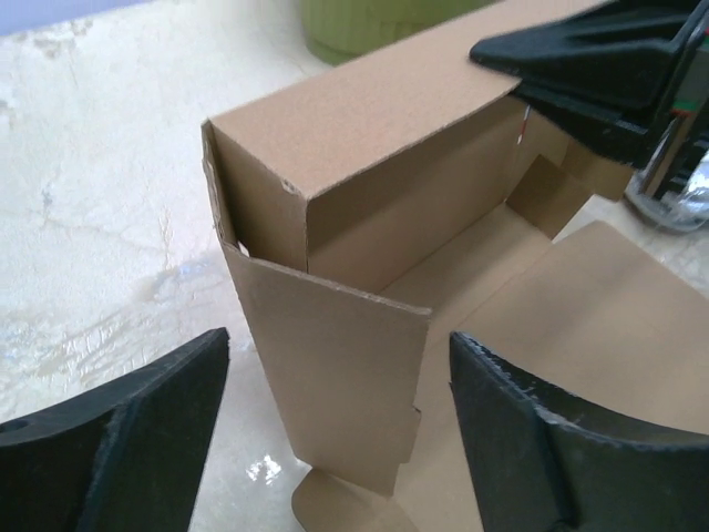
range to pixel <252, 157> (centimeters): 14.7
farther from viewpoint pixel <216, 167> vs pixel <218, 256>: pixel <218, 256>
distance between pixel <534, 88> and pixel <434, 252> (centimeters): 18.5
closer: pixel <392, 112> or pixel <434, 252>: pixel <392, 112>
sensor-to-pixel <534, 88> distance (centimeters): 18.4
